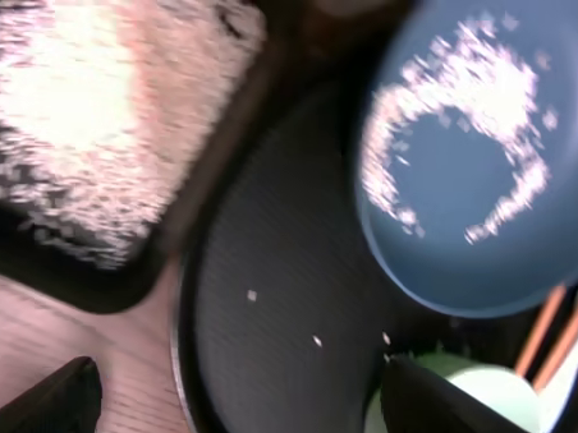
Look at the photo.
Compared with the fingertips, the shallow black tray at <285, 285> sits off to the side by 28 millimetres right.
From the end effector fingertips to the dark-blue bowl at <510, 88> it is 255 millimetres.
Along the tool axis, the shallow black tray at <285, 285> sits beyond the tool tip by 146 millimetres.
